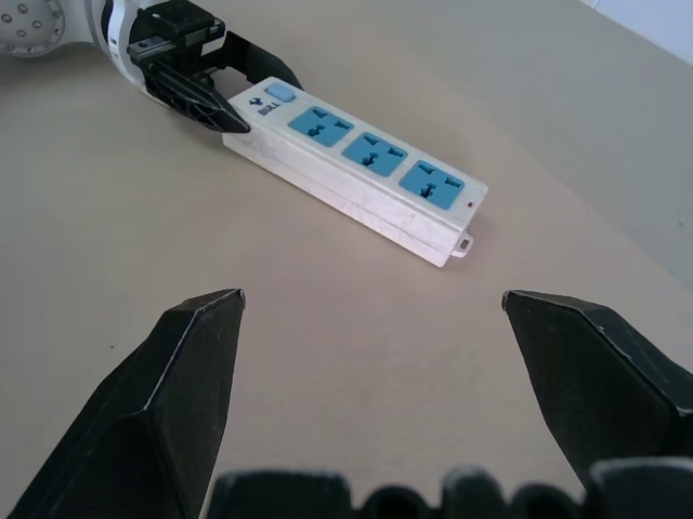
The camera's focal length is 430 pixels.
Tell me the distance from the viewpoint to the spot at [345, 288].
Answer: Approximately 0.260m.
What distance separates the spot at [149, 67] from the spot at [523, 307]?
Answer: Approximately 0.276m.
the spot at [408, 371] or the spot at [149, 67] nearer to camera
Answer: The spot at [408, 371].
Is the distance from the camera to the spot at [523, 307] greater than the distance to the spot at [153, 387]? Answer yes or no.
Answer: Yes.
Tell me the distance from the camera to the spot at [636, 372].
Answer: Approximately 0.063m.
